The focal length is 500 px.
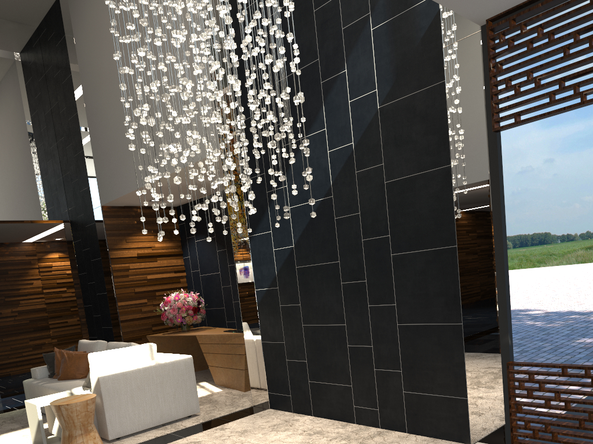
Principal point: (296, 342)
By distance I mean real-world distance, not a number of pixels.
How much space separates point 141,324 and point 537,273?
6.37 meters

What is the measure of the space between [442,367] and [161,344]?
5.32 meters

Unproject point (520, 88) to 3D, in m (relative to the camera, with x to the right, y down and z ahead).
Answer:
(1.35, -1.53, 3.01)

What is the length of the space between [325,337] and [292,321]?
1.52 ft

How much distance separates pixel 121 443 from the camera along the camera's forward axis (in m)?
4.76

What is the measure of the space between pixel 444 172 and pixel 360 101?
0.97m

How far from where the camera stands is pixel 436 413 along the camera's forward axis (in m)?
3.90

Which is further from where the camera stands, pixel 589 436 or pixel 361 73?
pixel 361 73

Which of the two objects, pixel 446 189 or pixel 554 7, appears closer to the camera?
pixel 554 7

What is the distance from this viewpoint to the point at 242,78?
485 cm

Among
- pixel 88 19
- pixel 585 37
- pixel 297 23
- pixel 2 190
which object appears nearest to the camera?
pixel 585 37

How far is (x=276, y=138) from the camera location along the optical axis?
3.10 meters

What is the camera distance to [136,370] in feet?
16.3

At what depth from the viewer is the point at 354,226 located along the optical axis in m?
4.17

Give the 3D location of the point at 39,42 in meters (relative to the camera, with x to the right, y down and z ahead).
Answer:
(-4.25, -4.96, 8.26)

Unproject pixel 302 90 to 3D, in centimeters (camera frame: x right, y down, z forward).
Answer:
(5, -218, 433)

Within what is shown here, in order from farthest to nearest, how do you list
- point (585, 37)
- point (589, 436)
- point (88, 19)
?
point (88, 19) → point (589, 436) → point (585, 37)

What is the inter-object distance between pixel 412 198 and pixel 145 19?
212 cm

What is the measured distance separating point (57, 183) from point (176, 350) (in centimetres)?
355

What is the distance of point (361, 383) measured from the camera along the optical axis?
14.5 feet

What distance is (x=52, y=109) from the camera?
837 cm

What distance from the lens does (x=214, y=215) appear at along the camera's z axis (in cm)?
774

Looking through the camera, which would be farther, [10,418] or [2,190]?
[2,190]
